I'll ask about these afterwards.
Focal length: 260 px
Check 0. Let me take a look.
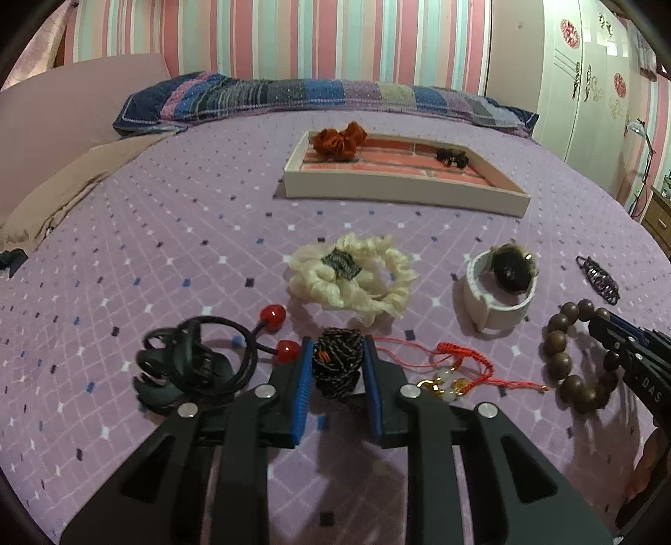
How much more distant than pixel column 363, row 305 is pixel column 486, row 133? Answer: 700 mm
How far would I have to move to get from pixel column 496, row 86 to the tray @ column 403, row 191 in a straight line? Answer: 1835 mm
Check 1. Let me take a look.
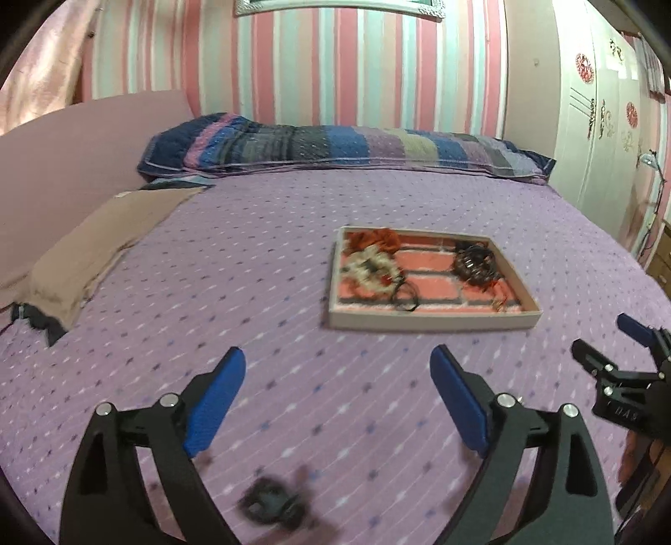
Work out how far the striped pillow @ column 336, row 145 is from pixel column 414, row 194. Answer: 453 mm
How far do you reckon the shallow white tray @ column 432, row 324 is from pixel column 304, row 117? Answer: 1581 mm
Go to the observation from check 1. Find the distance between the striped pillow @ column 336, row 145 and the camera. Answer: 999 mm
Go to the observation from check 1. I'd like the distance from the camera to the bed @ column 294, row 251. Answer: 499 mm
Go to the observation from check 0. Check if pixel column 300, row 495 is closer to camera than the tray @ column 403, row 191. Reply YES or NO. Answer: YES
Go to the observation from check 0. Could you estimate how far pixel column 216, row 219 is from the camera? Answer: 248 mm
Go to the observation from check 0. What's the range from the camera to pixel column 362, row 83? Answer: 901 mm
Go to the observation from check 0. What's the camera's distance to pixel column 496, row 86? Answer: 1174 mm
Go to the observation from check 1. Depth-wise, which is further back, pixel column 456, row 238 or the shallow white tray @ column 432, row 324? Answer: pixel column 456, row 238
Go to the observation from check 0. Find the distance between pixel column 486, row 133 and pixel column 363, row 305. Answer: 1122 mm
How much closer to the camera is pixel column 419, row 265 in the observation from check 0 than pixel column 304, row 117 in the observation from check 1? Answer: 1232 mm
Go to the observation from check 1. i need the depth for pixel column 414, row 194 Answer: 762 mm
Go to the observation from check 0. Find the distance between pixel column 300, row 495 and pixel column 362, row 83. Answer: 1250 mm
